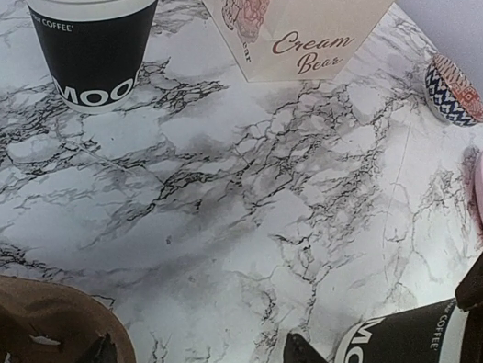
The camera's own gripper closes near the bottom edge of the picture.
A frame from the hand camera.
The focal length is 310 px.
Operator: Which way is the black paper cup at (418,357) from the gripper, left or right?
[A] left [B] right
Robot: [B]
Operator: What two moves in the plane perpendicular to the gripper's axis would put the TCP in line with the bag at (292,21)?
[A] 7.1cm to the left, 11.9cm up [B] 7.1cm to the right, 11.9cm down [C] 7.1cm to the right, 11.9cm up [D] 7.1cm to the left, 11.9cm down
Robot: [C]
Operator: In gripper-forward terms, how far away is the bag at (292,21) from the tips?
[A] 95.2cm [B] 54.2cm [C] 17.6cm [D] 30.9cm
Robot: [C]
